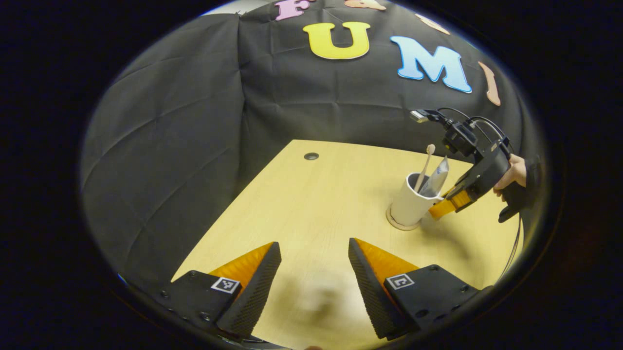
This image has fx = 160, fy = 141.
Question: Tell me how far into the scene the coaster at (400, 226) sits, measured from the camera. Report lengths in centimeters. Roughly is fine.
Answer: 32 centimeters

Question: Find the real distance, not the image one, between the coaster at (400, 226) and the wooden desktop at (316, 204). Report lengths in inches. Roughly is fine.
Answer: 9 inches

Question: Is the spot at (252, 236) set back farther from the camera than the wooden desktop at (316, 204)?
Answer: No

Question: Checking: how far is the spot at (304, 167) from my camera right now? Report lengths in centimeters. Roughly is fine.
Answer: 58 centimeters

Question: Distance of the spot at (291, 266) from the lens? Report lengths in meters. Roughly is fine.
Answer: 0.28 meters

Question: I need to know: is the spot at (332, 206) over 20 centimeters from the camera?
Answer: Yes

